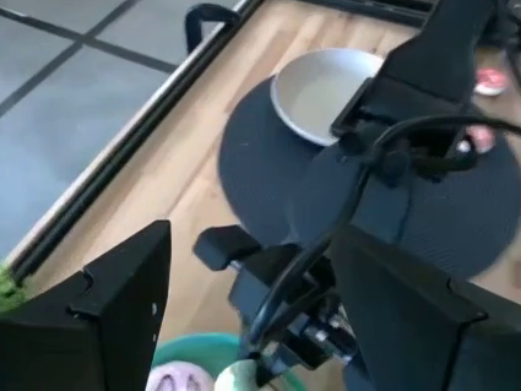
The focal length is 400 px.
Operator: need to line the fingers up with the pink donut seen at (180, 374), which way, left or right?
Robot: left
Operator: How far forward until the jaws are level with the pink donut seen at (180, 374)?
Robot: approximately 6.7in
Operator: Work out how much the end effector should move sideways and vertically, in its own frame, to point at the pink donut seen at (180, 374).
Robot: left by 1.9in; down by 9.0in
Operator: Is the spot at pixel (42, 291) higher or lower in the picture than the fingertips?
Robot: lower
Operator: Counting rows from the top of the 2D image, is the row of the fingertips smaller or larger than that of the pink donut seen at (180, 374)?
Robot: smaller
